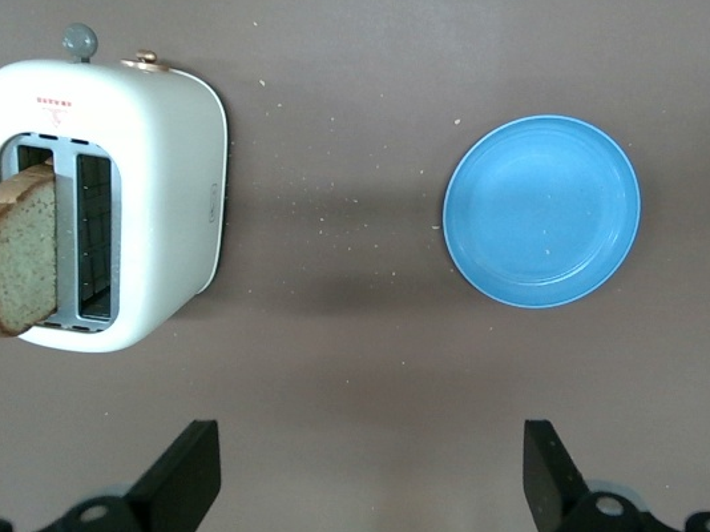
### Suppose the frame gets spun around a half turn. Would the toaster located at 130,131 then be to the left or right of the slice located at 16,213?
left

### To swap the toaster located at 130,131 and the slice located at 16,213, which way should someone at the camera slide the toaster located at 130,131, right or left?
left

